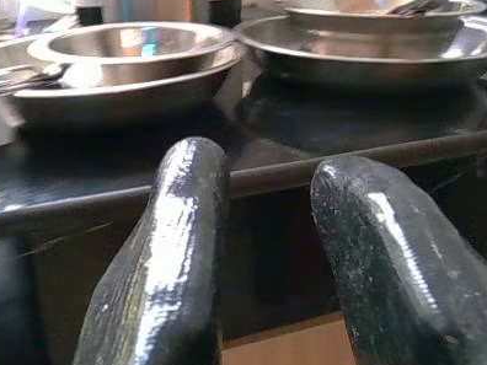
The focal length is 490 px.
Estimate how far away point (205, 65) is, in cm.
28.3
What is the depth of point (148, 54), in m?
0.356
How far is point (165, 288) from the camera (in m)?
0.060
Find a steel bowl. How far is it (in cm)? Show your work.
Location: (356, 22)
Edges: (290, 21), (462, 27)
Size in the image = sqrt((462 - 290)^2 + (27 - 21)^2) = 172 px
Actual size ≈ 11.5 cm
Depth = focal length * actual size / size in the image = 490 * 11.5 / 172 = 32.8 cm
